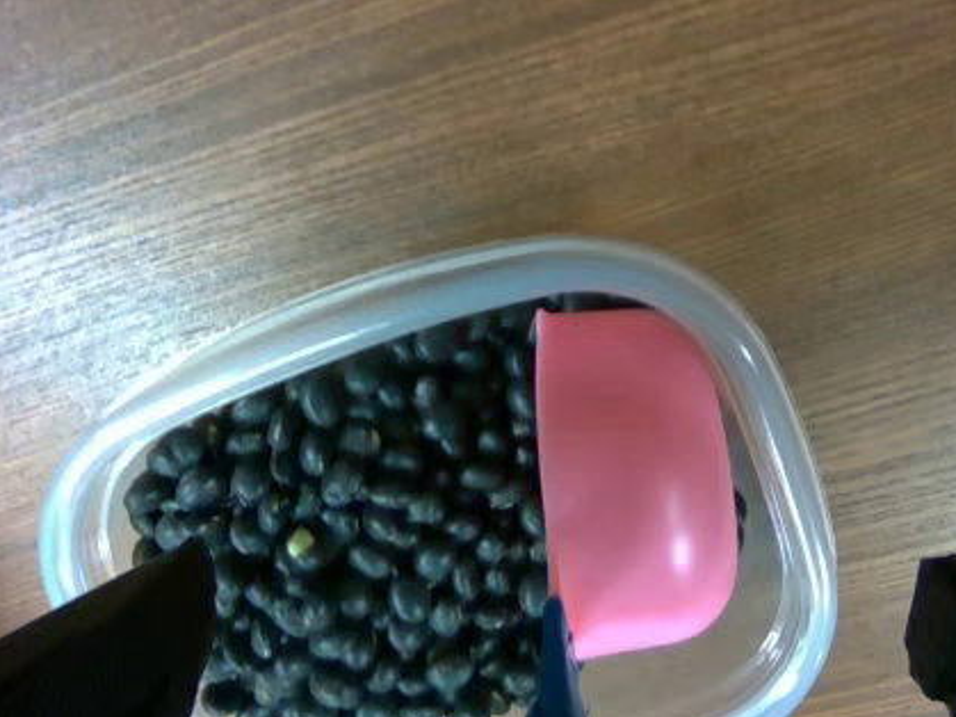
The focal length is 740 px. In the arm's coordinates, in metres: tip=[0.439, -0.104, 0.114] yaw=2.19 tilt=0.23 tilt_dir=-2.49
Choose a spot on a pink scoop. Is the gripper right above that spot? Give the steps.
Pink scoop: at (630, 423)
Going straight down, the gripper lands at: (577, 443)
Gap right in the image ≈ 0.010 m
Gap up in the image ≈ 0.004 m
Image right, in the arm's axes = (cos(yaw), sin(yaw)) = (cos(2.19), sin(2.19)) = (-0.580, 0.814)
Image up, in the arm's axes = (-sin(yaw), cos(yaw)) = (-0.814, -0.580)
Move = gap right * image right + gap up * image up = 0.010 * (-0.580, 0.814) + 0.004 * (-0.814, -0.580) = (-0.009, 0.006) m
Target = tip + move = (0.439, -0.104) + (-0.009, 0.006) = (0.430, -0.098) m
Distance to move = sqrt((-0.009)^2 + 0.006^2) = 0.011 m
Lined up (within 0.02 m)? 0.011 < 0.02, so yes
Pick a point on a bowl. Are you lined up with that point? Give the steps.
Bowl: at (731, 679)
Going straight down, the gripper lands at: (577, 443)
Gap right in the image ≈ 0.033 m
Gap up in the image ≈ -0.057 m
Image right, in the arm's axes = (cos(yaw), sin(yaw)) = (cos(2.19), sin(2.19)) = (-0.580, 0.814)
Image up, in the arm's axes = (-sin(yaw), cos(yaw)) = (-0.814, -0.580)
Move = gap right * image right + gap up * image up = 0.033 * (-0.580, 0.814) + (-0.057) * (-0.814, -0.580) = (0.027, 0.060) m
Target = tip + move = (0.439, -0.104) + (0.027, 0.060) = (0.466, -0.044) m
Distance to move = sqrt(0.027^2 + 0.060^2) = 0.066 m
Lined up (within 0.02 m)? 0.066 >= 0.02, so no
